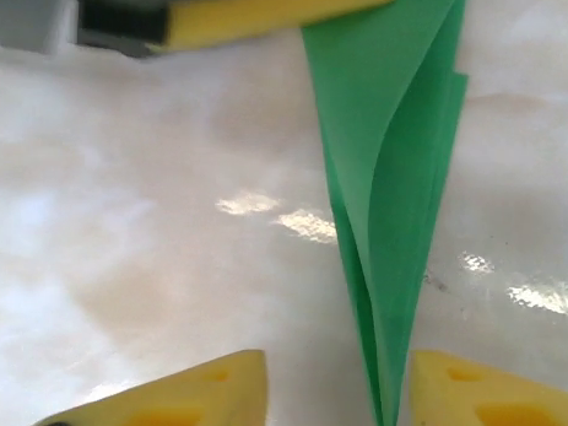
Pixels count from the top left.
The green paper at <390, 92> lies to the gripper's right.
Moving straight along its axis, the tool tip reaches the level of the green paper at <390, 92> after 5.2 cm.
